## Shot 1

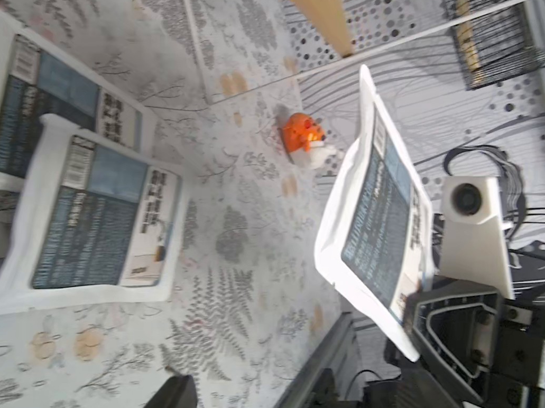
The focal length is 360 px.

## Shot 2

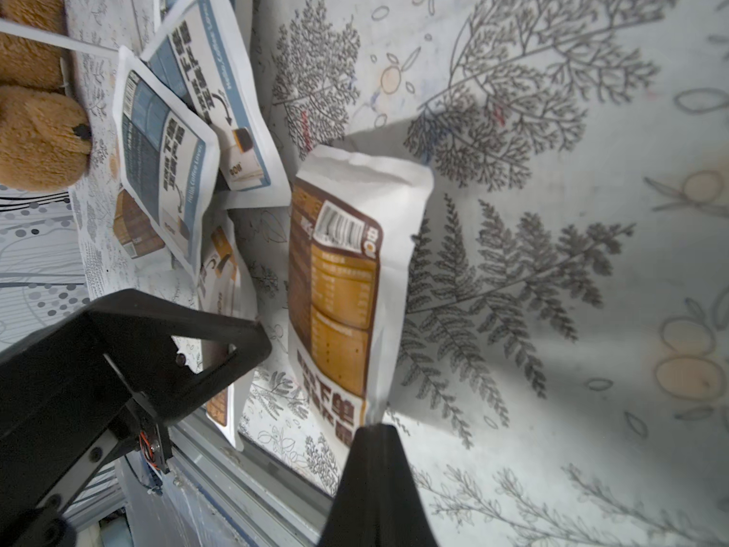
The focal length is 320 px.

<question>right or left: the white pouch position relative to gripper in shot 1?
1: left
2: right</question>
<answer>1</answer>
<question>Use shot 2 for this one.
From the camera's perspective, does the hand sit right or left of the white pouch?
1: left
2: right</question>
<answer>2</answer>
